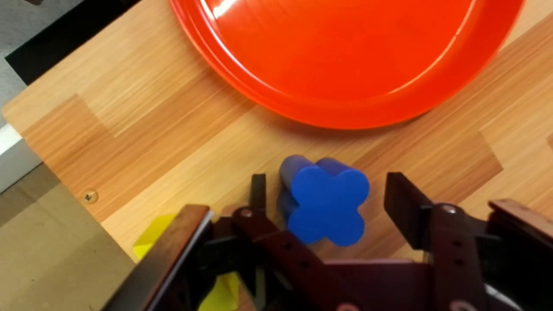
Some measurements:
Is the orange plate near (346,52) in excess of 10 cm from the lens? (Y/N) Y
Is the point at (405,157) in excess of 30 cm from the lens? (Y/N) N
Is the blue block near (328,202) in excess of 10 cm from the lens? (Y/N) Y
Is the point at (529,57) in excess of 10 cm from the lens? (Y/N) Y
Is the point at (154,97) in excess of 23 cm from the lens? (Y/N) N
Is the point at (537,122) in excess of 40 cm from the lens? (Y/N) N
